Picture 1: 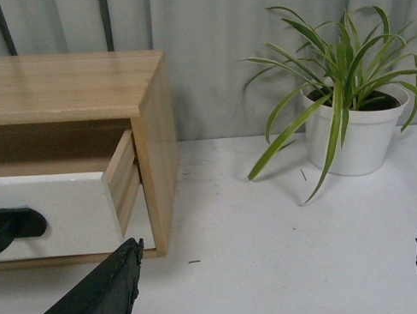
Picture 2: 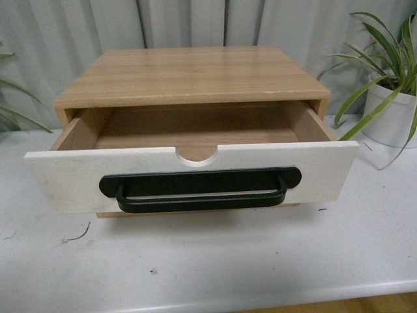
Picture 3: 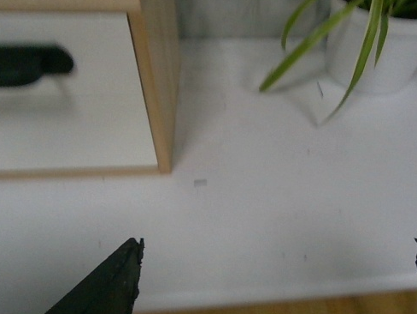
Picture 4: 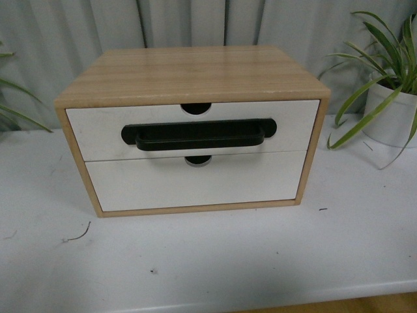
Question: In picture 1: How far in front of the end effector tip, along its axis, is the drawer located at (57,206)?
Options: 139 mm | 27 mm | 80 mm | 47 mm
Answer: 139 mm

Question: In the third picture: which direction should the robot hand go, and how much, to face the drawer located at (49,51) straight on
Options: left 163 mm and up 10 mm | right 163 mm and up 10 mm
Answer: left 163 mm and up 10 mm

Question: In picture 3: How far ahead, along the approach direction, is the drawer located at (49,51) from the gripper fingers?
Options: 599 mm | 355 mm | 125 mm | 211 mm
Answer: 211 mm

